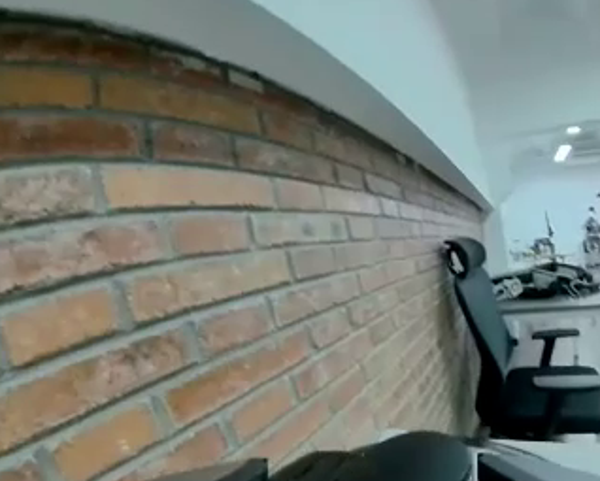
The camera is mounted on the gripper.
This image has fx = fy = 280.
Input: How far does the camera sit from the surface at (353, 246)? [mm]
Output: Around 598 mm
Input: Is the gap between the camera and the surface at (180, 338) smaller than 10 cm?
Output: No
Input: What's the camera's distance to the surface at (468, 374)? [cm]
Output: Around 113 cm
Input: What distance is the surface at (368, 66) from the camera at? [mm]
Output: Around 487 mm
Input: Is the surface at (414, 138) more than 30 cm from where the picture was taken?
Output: Yes
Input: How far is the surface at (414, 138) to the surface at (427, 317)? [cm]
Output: Around 55 cm
